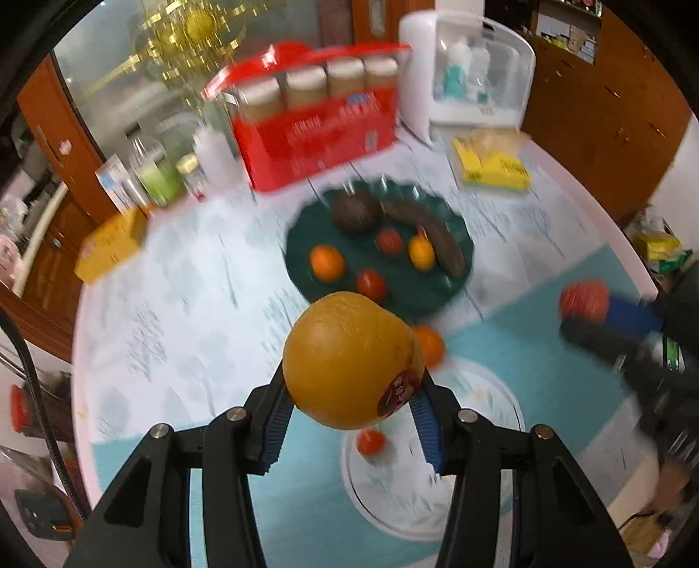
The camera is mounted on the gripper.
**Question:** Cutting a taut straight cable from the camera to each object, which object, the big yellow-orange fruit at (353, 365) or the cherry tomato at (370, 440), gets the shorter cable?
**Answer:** the big yellow-orange fruit

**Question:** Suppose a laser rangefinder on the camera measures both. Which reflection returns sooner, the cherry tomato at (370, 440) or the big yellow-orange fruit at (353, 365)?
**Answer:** the big yellow-orange fruit

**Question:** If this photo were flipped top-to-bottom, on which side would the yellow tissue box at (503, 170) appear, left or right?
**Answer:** right

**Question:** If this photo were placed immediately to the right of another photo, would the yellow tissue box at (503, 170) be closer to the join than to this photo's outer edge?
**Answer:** no

